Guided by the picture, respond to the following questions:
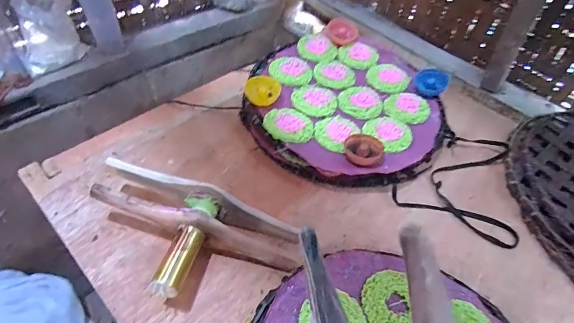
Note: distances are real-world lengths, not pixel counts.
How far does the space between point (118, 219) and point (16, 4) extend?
1.902 ft

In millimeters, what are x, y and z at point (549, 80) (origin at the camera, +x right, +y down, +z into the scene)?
(578, -177, 798)

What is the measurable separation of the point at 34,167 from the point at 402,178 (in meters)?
0.58

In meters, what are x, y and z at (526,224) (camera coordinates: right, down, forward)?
(0.364, 0.096, 0.550)

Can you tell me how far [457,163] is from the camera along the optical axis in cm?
63.1

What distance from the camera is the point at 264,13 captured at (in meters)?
1.14

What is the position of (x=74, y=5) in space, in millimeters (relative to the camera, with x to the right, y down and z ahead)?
(-502, -369, 856)

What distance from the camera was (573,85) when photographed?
774mm

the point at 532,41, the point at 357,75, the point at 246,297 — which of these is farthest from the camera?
the point at 532,41

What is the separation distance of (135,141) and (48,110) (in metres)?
0.39

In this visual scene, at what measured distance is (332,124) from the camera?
0.60 meters

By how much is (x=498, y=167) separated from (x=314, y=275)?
563 millimetres

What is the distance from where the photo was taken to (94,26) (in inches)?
35.17

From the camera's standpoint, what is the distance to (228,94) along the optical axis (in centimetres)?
71.5

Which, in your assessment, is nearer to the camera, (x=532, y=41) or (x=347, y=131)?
(x=347, y=131)

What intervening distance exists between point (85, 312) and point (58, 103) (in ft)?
2.01

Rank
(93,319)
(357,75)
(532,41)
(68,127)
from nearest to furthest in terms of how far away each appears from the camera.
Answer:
1. (357,75)
2. (532,41)
3. (68,127)
4. (93,319)

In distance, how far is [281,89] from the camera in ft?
2.12

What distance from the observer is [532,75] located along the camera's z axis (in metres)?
0.81

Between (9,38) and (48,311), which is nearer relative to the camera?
(9,38)

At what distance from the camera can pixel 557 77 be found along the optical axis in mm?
788

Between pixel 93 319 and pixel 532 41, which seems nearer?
pixel 532 41

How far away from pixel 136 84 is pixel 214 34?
267 millimetres
